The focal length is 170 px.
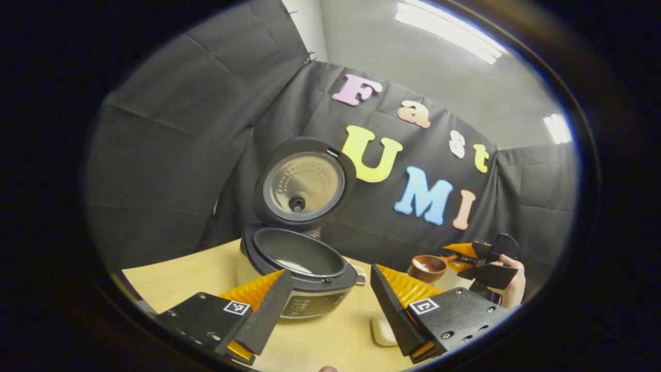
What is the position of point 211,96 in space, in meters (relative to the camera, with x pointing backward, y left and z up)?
(-0.468, 0.524, 0.465)

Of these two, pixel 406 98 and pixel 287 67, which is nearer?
pixel 287 67

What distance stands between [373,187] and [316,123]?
22.06 inches

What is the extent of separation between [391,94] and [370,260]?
135.8cm

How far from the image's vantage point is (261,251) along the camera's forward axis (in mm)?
253

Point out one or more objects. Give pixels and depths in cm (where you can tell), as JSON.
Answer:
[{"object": "wooden spoon", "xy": [428, 267]}, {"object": "rice cooker", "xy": [302, 282], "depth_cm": 22.5}]

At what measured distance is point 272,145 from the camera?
0.863 m

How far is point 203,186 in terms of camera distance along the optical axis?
60.2cm

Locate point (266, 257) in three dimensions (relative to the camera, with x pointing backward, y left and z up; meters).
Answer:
(-0.244, 0.108, -0.130)

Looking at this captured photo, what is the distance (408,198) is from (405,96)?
937 millimetres

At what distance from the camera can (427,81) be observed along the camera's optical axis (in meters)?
1.250

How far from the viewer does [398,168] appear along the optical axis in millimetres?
951

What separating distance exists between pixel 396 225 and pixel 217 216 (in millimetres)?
1072

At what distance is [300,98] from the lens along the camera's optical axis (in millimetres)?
924

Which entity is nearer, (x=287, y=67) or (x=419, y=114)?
(x=287, y=67)

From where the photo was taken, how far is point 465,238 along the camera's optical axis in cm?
92.7

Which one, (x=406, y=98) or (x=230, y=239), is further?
(x=406, y=98)

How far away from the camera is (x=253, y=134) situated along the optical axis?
2.787 ft
